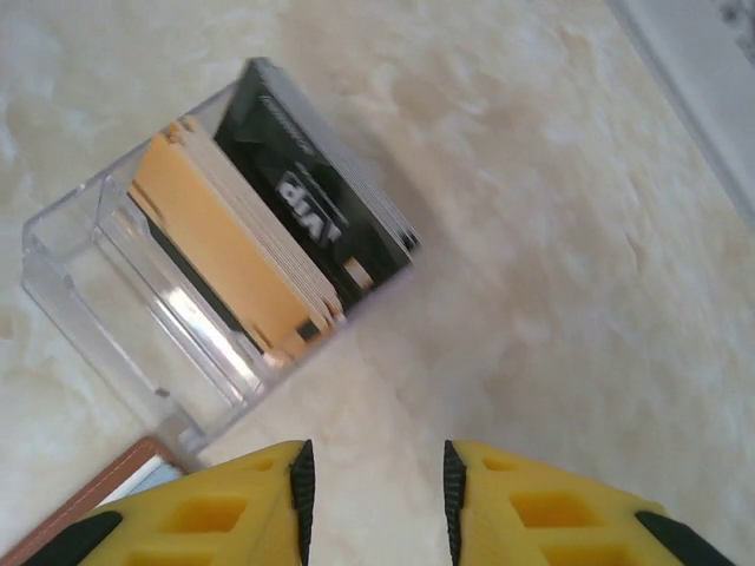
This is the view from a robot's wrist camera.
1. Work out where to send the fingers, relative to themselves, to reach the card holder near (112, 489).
0.107 metres to the left / 0.082 metres down / 0.063 metres forward
